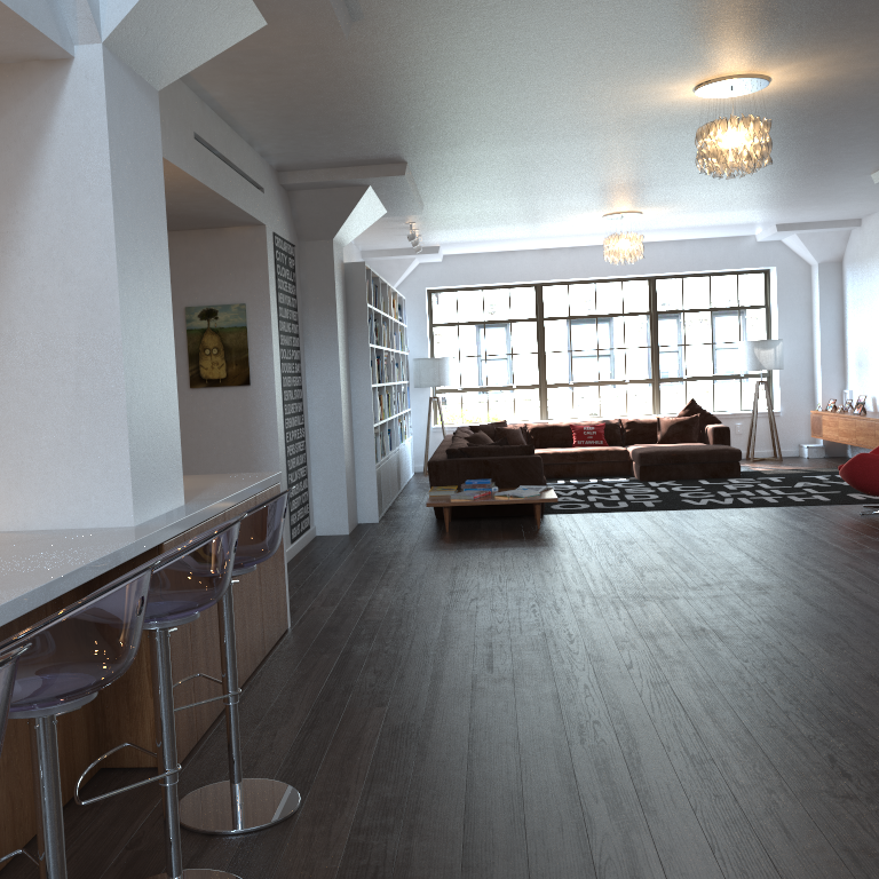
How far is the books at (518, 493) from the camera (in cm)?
876.9
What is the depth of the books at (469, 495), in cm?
881.9
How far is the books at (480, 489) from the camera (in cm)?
921.1
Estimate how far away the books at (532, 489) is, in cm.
909.4
